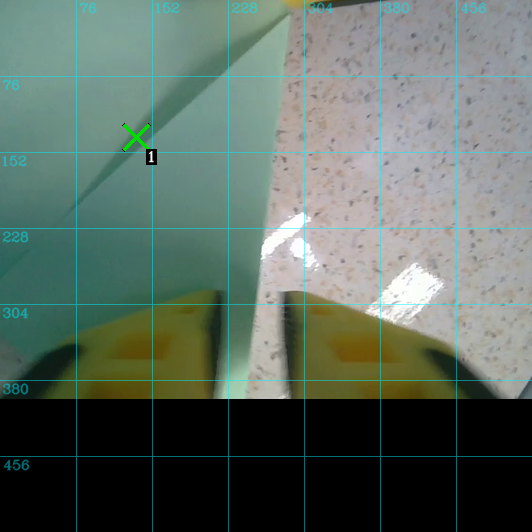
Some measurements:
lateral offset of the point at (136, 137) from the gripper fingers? 0.030 metres left
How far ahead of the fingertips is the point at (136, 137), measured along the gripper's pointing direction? About 0.019 metres
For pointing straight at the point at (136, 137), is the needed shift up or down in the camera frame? Up
